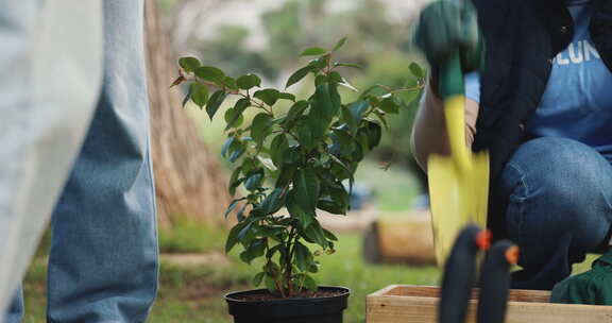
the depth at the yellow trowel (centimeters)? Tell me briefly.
Somewhere near 141 centimetres.

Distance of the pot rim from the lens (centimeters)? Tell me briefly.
Depth: 169 centimetres.

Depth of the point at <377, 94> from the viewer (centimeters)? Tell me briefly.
The camera is 182 centimetres from the point at <377, 94>.

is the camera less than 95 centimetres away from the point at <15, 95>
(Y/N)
N

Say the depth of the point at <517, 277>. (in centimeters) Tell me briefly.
191 centimetres or so.

